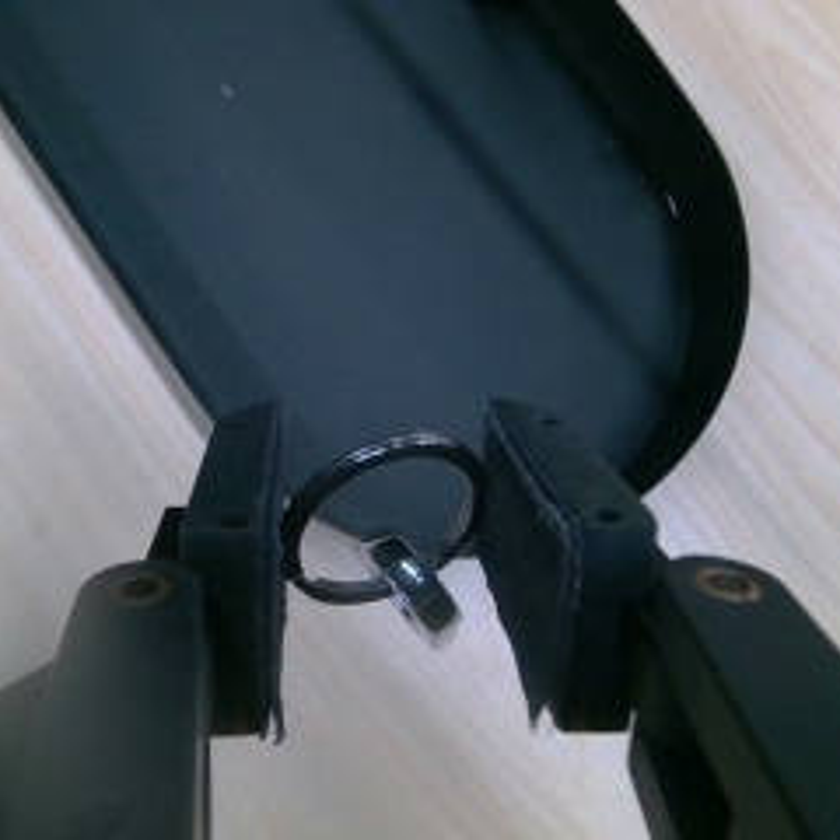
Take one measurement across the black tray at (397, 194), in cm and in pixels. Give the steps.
True size ~ 18.2 cm
Edge pixels: (99, 245), (743, 245)
Size in the image = 743 - 99 = 644 px
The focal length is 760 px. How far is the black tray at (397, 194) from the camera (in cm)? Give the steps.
Distance = focal length * true size / size in the image = 760 * 18.2 / 644 = 21.5 cm
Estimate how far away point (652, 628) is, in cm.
7.2
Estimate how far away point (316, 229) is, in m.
0.23
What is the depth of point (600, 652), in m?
0.08
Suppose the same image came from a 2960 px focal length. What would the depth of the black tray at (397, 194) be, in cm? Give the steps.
Distance = focal length * true size / size in the image = 2960 * 18.2 / 644 = 83.7 cm
